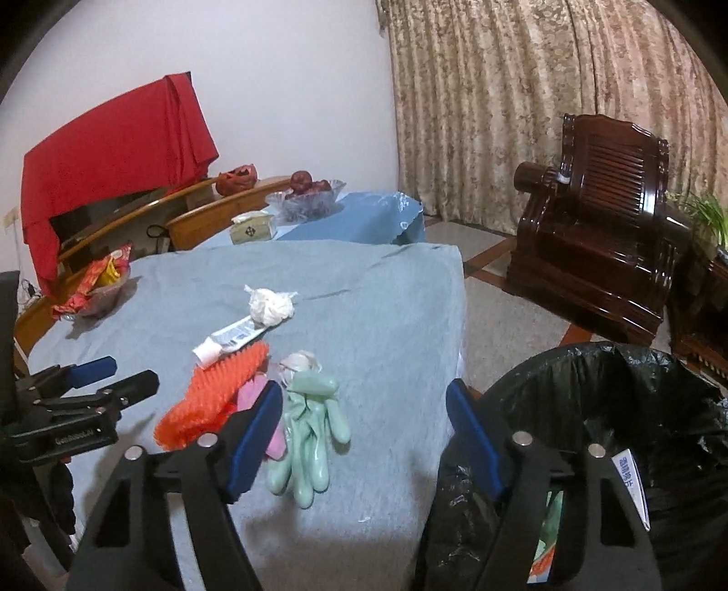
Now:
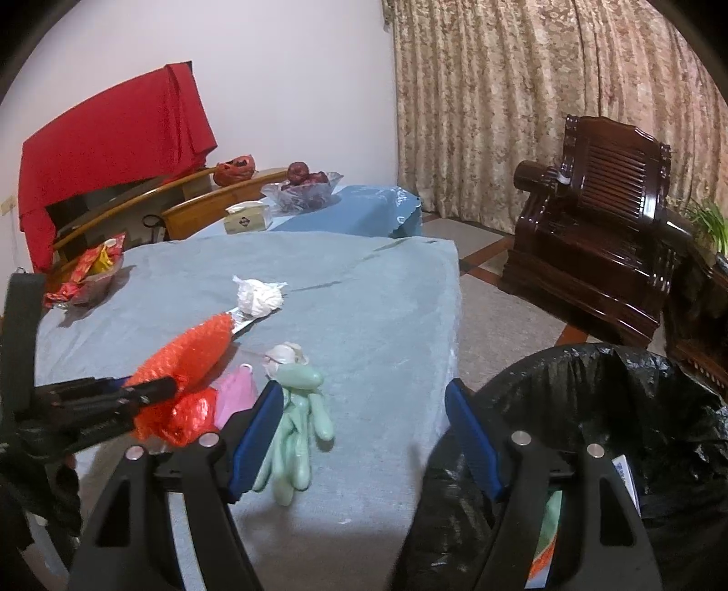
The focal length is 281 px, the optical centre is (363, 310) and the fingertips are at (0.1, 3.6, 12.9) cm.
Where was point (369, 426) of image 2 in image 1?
[384, 429]
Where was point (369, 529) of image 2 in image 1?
[388, 526]
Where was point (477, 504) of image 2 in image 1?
[488, 499]
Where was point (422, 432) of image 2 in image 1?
[436, 434]
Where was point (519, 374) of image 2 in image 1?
[525, 375]
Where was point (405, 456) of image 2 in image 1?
[420, 456]
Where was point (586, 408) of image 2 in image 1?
[590, 405]
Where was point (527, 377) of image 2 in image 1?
[532, 377]
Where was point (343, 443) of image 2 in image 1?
[360, 446]
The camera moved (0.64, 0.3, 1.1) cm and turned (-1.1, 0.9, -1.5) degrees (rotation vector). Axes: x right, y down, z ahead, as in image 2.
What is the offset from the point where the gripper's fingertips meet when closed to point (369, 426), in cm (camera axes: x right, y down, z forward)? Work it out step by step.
Match in image 1: (384, 429)
Lens distortion: small
Without the rotation = (384, 429) rotated by (1.1, -0.9, 1.5) degrees = (376, 423)
Shift in x = 376 − 369 = 7 px, too small to triangulate
Depth ≈ 19.8 cm
Right of the camera ≈ 0.4 cm
Down from the camera ≈ 8.8 cm
Offset = (right, down, depth) − fingertips = (0.4, 8.8, 19.8) − (0.1, 3.6, 12.9) = (0.3, 5.2, 6.9) cm
Would the fingertips close on that exact spot? no
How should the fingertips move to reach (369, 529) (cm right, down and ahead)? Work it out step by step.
Match in image 1: (388, 526)
Lens distortion: large, but it mostly cancels out here
Without the rotation = (388, 526) rotated by (1.1, -0.9, 1.5) degrees = (378, 518)
Shift in y = 518 − 529 = -11 px
Pixels from centre = 518 − 310 = 208 px
Depth = (focal length × move down − pixels from centre × move ahead) ÷ shift = (281 × 0.3 − 208 × 1.1) ÷ (-11) = (84.3 − 228.8) ÷ (-11) = -144.5 ÷ (-11) = 13.1 cm
Right of the camera ≈ 0.3 cm
Down from the camera ≈ 13.3 cm
Offset = (right, down, depth) − fingertips = (0.3, 13.3, 13.1) − (0.1, 3.6, 12.9) = (0.2, 9.7, 0.2) cm
Would the fingertips close on that exact spot? no
